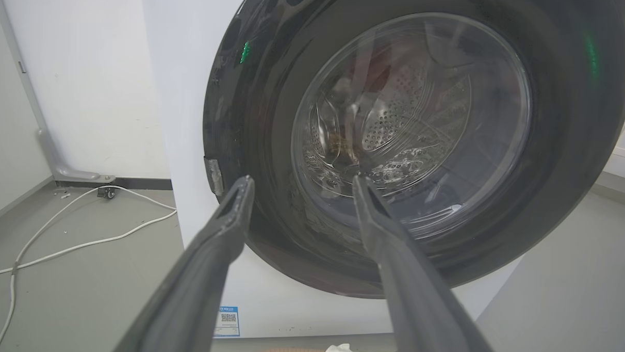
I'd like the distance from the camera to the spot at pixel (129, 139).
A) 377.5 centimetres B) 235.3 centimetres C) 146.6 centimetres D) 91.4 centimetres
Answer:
D)
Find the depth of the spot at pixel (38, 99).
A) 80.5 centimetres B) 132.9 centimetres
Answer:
A)
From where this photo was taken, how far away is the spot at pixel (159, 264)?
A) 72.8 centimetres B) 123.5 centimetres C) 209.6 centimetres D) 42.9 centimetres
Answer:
A)
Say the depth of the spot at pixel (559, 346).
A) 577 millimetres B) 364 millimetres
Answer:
A)
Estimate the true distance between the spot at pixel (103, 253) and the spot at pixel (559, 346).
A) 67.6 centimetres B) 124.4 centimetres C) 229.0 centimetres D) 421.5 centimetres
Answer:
B)
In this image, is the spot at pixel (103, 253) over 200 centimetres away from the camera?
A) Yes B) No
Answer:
B)
